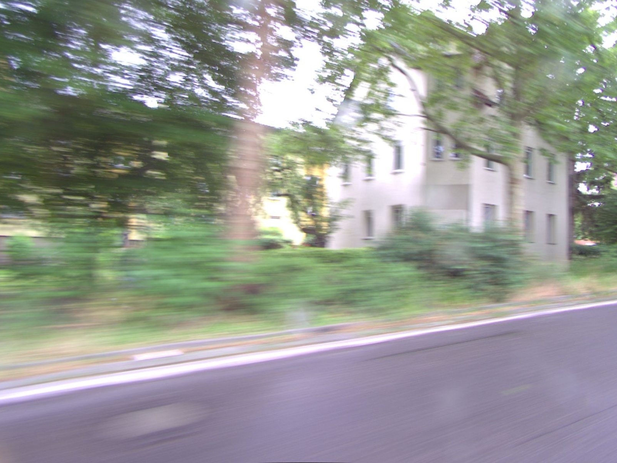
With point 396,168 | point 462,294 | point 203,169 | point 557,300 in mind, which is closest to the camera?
point 462,294

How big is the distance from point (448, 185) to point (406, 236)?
9088 millimetres

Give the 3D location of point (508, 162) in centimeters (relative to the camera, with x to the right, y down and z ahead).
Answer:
(552, -183, 1049)

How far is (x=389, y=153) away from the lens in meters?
19.5

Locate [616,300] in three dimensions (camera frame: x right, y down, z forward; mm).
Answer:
(7363, 1584, 9091)

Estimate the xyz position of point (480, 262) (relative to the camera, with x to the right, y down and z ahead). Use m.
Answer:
(3.55, 0.61, 7.82)

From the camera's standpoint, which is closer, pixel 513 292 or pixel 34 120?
pixel 34 120

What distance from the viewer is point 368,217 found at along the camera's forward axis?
21.6 metres

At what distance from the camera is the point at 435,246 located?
7.89 meters

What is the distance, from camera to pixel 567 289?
936cm

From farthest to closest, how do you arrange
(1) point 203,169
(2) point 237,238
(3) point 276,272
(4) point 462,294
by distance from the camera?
(1) point 203,169, (4) point 462,294, (3) point 276,272, (2) point 237,238

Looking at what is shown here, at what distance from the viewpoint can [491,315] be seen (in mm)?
6911

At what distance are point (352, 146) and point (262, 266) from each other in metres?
6.47

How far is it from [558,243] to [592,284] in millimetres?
12990

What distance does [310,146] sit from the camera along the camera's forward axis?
37.2ft

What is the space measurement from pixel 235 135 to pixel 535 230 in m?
19.0

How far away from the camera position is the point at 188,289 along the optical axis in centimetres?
505

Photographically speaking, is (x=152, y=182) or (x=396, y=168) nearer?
(x=152, y=182)

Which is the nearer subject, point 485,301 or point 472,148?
point 485,301

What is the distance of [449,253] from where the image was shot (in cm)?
790

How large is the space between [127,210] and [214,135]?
15.1 ft

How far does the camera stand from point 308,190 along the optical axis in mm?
20187

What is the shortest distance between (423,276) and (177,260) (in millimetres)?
5385
